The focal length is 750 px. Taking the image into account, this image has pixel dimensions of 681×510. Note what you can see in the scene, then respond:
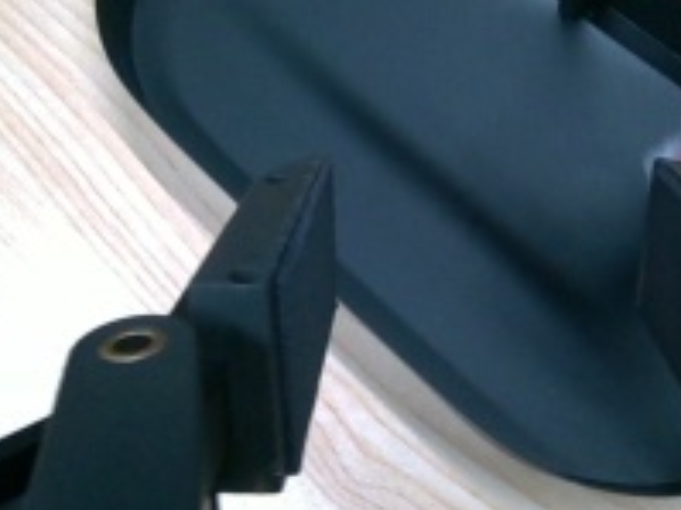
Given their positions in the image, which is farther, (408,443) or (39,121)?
(39,121)

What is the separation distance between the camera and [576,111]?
260 millimetres

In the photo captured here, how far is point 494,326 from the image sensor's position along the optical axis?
0.25 m

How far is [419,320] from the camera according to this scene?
251 mm

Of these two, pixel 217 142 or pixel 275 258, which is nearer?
pixel 275 258

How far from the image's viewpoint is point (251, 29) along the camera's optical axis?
0.952ft

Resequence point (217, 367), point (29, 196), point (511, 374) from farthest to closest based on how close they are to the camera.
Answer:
point (29, 196) > point (511, 374) > point (217, 367)

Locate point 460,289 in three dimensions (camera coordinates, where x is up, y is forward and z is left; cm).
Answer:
(-1.1, 25.1, -4.1)

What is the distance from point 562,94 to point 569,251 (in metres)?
0.06

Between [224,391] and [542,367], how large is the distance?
18.1 cm

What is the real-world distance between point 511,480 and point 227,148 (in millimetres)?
152

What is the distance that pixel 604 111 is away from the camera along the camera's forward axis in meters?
0.26

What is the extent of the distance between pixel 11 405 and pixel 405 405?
0.13 metres

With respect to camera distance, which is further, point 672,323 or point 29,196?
point 29,196

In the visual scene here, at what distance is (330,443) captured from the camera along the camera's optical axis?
24.6 cm

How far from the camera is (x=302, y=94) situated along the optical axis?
0.28 meters

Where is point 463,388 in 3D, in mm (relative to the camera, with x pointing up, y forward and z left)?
(-43, 244, -41)

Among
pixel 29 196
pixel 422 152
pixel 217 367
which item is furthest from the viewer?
pixel 29 196

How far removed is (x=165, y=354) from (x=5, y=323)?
22.6cm

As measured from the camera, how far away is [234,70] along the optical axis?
287 millimetres

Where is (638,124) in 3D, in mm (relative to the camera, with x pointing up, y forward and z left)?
(47, 255, -108)

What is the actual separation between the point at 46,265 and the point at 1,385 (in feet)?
0.14

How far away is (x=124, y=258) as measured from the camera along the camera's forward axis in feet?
0.90
